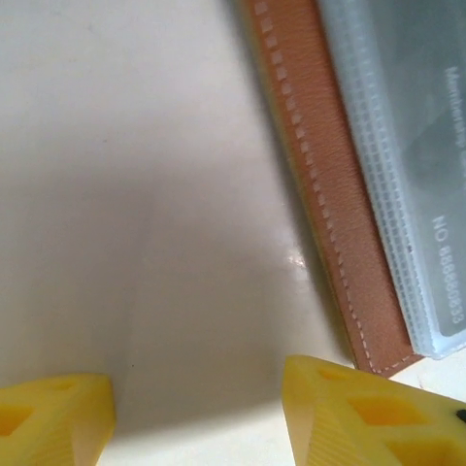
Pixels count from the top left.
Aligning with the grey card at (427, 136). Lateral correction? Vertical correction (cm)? Right by 4.9 cm and up by 5.6 cm.
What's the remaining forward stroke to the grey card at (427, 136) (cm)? 1.1 cm.
